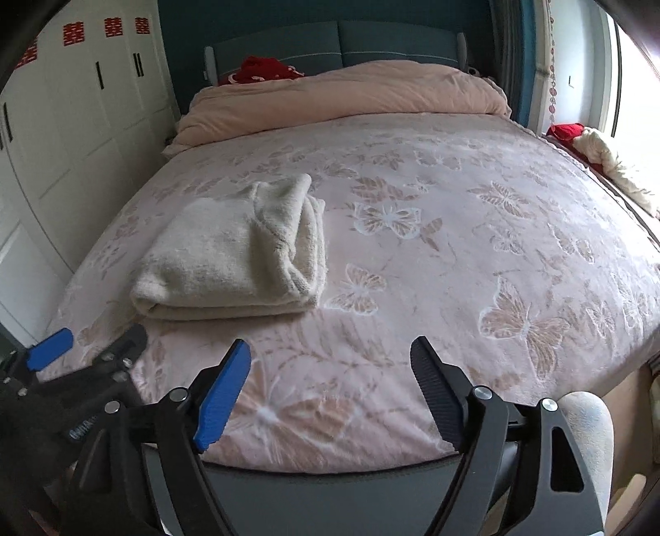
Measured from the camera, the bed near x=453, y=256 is 30 centimeters away.
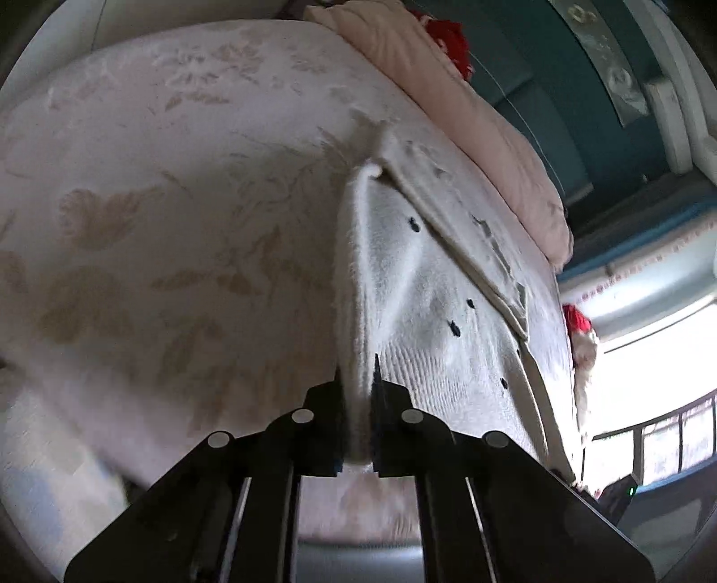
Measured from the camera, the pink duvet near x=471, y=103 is 77 centimeters away.
